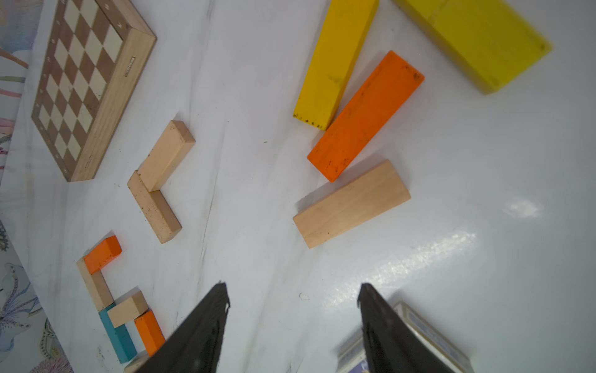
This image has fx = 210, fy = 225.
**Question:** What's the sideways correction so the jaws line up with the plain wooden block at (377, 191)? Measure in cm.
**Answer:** right 6.2 cm

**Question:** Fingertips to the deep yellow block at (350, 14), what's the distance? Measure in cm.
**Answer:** 16.6 cm

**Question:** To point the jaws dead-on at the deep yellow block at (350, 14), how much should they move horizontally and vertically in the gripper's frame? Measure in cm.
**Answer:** right 3.9 cm and up 11.8 cm

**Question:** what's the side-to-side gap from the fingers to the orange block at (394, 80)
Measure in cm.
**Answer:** right 6.7 cm

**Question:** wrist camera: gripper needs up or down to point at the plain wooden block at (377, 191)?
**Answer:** up

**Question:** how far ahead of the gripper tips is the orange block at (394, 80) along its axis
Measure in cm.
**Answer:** 8.8 cm

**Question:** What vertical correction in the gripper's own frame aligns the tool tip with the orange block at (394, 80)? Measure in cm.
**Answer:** up 8.0 cm

